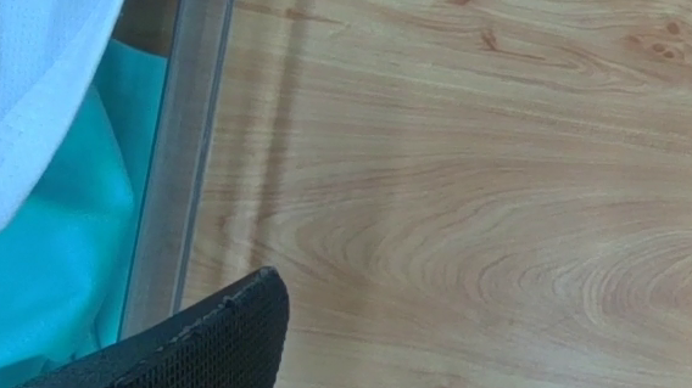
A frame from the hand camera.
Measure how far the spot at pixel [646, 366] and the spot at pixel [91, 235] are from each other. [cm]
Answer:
20.8 centimeters
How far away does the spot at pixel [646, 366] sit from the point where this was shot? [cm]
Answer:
30.3 centimeters
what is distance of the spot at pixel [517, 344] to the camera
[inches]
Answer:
11.9 inches
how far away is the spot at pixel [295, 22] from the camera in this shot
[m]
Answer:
0.307 meters
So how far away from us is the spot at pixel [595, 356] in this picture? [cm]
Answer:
30.3 centimeters
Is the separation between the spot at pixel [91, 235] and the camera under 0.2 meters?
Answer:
no
